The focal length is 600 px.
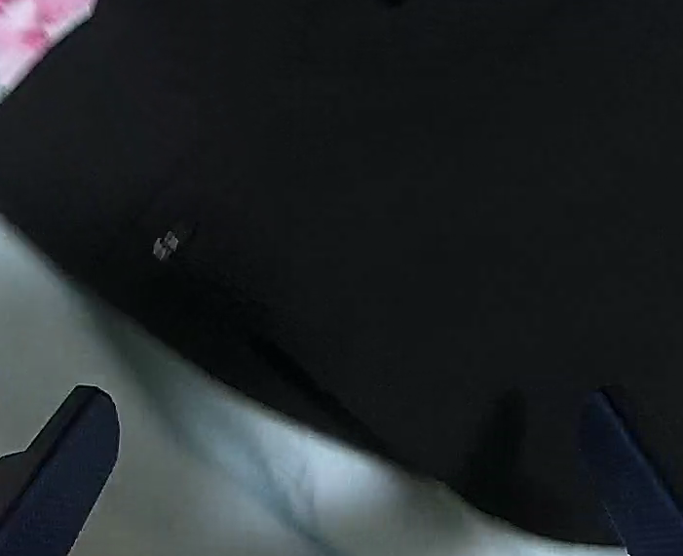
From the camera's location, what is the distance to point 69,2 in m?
0.155

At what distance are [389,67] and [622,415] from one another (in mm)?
104

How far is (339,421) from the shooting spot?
0.147 m

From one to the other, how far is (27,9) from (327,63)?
0.096m

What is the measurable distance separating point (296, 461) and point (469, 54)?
4.68 inches

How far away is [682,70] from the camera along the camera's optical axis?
0.561ft

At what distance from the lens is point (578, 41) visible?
0.163 metres

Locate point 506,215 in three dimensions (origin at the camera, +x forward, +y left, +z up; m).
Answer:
(0.155, -0.044, 0.016)

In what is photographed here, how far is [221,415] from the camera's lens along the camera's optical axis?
148mm

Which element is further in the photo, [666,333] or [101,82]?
[666,333]

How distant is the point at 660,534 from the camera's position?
0.072m

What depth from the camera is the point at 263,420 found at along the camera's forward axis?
0.490 feet

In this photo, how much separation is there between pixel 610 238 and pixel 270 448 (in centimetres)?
11.1

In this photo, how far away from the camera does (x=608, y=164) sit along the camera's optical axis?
0.164 m

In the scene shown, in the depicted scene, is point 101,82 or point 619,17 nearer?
point 101,82

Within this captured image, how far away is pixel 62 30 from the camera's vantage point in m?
0.153

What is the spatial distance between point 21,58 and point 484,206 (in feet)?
0.457

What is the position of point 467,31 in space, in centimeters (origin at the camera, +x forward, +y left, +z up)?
(15.6, -3.5, 6.8)

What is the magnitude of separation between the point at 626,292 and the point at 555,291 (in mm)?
25

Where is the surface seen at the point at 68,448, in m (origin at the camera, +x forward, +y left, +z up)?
(0.089, 0.044, -0.029)
